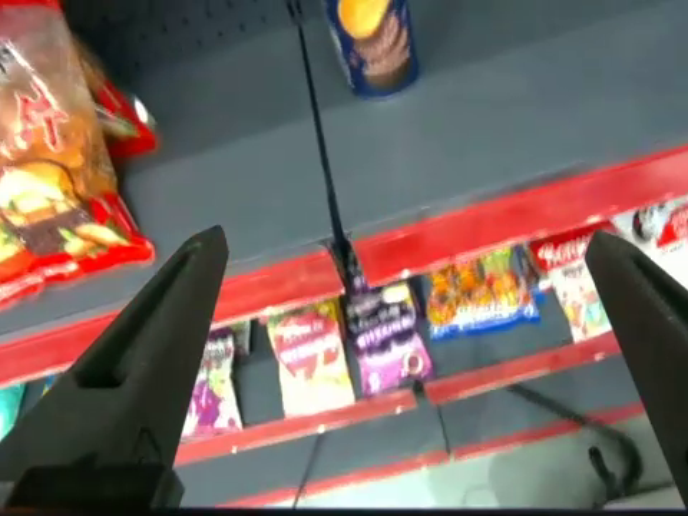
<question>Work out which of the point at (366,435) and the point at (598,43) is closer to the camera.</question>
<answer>point at (598,43)</answer>
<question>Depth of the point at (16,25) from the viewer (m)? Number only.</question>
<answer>0.373</answer>
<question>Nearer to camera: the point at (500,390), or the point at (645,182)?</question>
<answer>point at (645,182)</answer>
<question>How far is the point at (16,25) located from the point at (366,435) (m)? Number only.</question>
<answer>0.946</answer>
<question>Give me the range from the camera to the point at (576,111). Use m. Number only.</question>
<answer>0.342</answer>
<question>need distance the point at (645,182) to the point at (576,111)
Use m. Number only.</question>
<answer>0.073</answer>
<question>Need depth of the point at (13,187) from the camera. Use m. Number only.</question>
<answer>0.369</answer>
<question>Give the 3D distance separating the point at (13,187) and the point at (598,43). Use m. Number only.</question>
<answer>0.473</answer>
